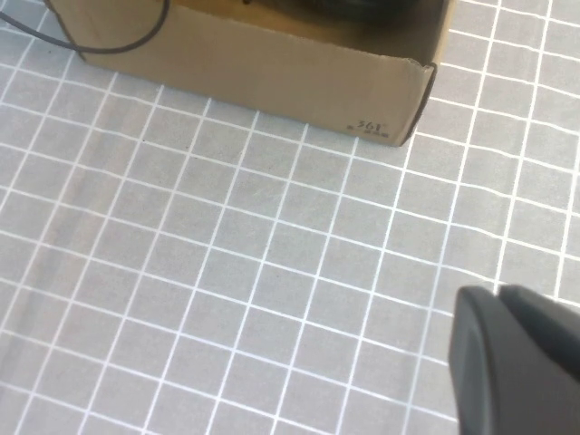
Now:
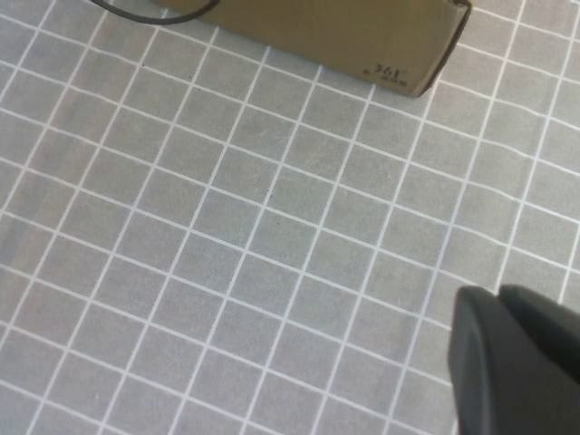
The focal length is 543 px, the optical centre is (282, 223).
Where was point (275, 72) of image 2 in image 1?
[265, 136]
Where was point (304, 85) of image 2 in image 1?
[292, 146]
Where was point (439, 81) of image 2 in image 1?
[416, 133]
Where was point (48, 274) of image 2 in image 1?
[65, 341]
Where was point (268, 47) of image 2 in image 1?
[257, 113]
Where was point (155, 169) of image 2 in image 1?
[160, 234]
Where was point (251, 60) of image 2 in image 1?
[241, 127]
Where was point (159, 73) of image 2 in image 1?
[159, 146]
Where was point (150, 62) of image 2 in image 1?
[150, 137]
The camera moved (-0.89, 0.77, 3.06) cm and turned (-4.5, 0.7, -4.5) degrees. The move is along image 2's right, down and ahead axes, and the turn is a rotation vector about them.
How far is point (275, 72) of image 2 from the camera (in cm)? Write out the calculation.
In image 1: (265, 136)
Lens distortion: small
With the camera's turn undone = (265, 136) rotated by (4.5, -0.7, 4.5) degrees = (267, 90)
Shift in y = 90 − 72 = 18 px
Pixels from centre = 90 − 223 = -133 px
Depth = (focal length × move down − pixels from centre × move ahead) / shift = (543 × 0.77 − (-133) × 3.06) / 18 = (418.11 − (-406.98)) / 18 = 825.09 / 18 = 45.8 cm
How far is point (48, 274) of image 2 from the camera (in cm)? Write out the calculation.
In image 1: (65, 341)
Lens distortion: small
With the camera's turn undone = (65, 341) rotated by (4.5, -0.7, 4.5) degrees = (53, 280)
Shift in y = 280 − 274 = 6 px, too small to triangulate
Depth by eye ≈ 42.5 cm
